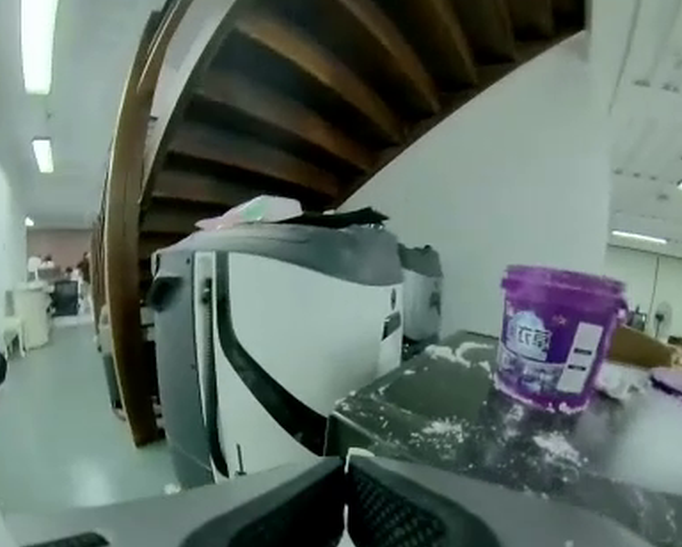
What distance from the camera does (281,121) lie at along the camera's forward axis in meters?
1.181

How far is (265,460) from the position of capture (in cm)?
47.6

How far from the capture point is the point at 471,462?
165 mm

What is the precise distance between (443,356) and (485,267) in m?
1.247

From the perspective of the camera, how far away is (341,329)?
1.612 ft

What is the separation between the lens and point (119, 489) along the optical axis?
2.502ft

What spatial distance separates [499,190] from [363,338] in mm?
1360

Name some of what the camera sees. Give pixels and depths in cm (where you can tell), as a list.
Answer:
- tub [556, 338]: 24.4 cm
- wooden stair [313, 54]

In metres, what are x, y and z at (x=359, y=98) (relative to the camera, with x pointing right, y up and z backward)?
(0.088, 0.864, -1.241)

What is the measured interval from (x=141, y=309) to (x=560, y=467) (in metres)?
1.600

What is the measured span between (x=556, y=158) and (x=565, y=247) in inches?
19.32

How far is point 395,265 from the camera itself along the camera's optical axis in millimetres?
669

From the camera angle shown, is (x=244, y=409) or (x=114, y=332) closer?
(x=244, y=409)

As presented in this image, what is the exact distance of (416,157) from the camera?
1634mm

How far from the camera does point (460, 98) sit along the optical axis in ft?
4.684

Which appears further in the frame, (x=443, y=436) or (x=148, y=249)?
(x=148, y=249)

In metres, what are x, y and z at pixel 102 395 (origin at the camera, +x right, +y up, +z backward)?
(-1.765, -0.807, -1.439)

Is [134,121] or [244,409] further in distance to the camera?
[134,121]
